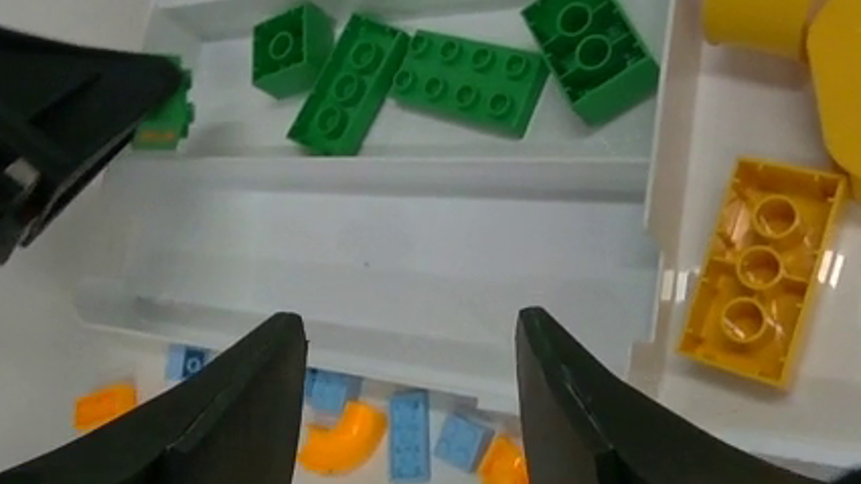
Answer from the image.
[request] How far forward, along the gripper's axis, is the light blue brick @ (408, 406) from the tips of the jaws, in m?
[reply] 0.060 m more.
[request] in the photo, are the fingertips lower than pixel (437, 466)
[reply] No.
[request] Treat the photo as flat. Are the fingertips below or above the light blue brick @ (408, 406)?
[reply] The fingertips appear above the light blue brick @ (408, 406) in the photo.
